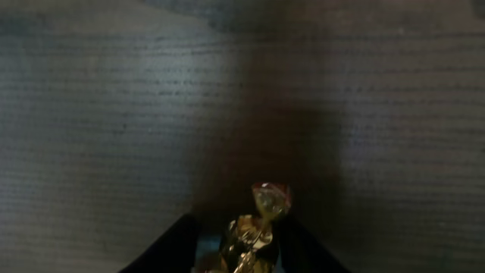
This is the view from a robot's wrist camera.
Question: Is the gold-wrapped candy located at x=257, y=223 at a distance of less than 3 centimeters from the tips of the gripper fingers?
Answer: yes

